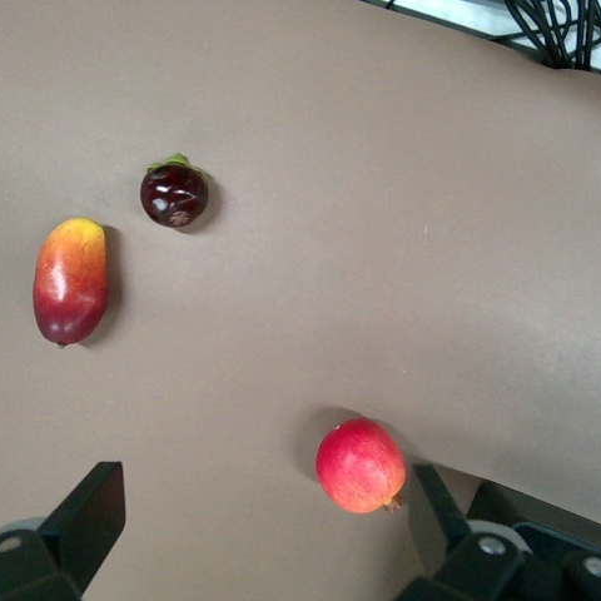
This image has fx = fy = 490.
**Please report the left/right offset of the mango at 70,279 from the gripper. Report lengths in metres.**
Left 0.197 metres

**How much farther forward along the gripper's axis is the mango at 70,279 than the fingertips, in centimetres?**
~28.3 centimetres

